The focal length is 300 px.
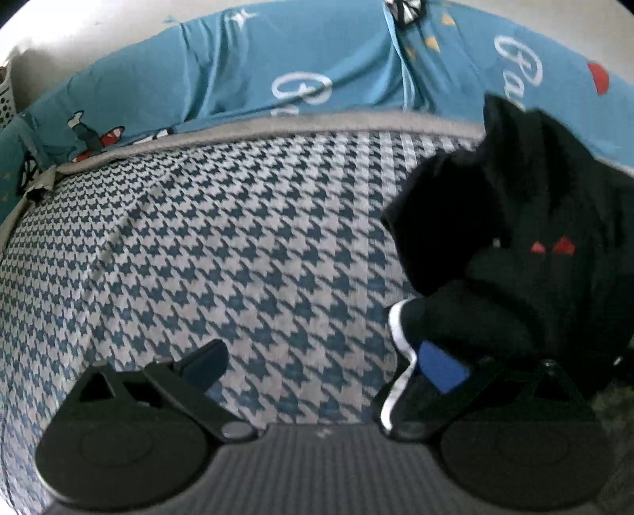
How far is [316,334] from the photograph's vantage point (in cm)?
18.9

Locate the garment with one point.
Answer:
(535, 246)

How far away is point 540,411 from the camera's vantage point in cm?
5.6

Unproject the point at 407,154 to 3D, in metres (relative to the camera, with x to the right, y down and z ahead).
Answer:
(0.090, -0.127, 0.288)

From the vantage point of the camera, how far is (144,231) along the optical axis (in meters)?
0.254

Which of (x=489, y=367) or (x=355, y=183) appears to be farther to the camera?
(x=355, y=183)

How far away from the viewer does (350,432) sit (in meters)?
0.060

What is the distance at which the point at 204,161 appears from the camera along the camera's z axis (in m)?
0.312

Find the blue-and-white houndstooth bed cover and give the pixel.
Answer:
[238,254]

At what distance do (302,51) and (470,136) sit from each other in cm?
23.2

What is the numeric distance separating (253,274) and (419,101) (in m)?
0.286

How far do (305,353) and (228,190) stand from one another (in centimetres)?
18.0

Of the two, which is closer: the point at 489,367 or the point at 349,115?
the point at 489,367

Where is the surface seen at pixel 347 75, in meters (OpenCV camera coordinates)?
(0.029, -0.242, 0.301)

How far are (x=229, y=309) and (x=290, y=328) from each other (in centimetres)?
4.7

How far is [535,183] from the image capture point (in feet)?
0.500

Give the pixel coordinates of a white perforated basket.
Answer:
(6, 103)

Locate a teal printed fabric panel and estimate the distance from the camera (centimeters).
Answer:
[301,71], 30.5 centimeters

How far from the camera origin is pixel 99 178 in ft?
1.072

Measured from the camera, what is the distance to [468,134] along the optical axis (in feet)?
1.002

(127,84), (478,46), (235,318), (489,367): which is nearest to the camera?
(489,367)
